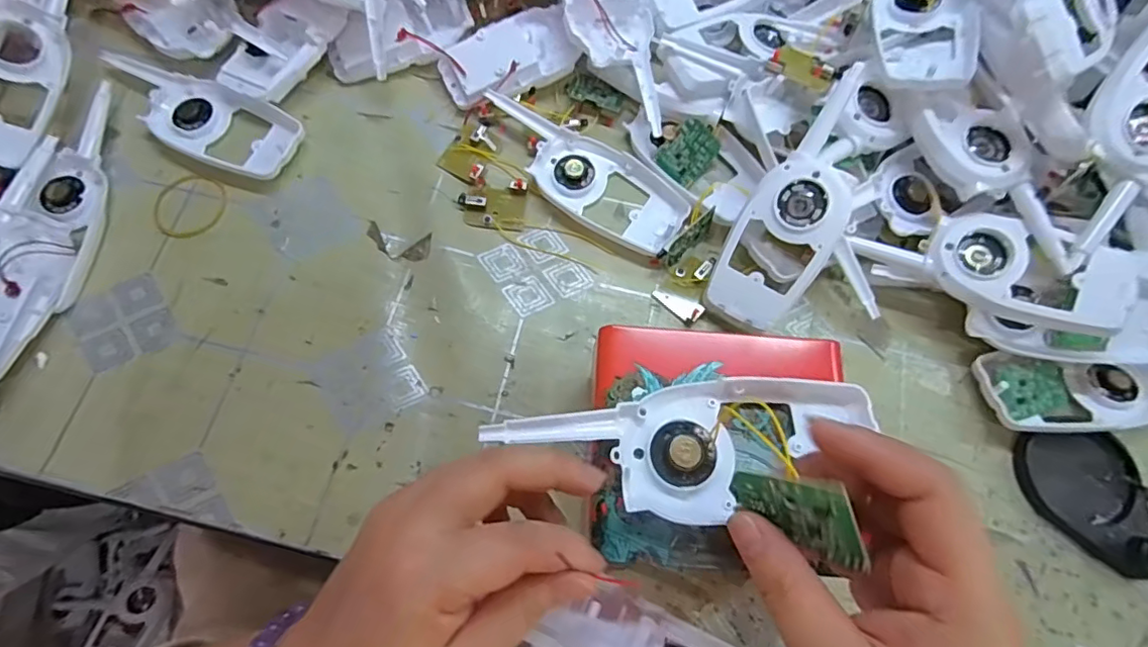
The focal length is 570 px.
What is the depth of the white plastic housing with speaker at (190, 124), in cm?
40.6
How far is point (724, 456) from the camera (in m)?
0.241
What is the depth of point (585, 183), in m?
0.393
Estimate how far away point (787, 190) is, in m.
0.340
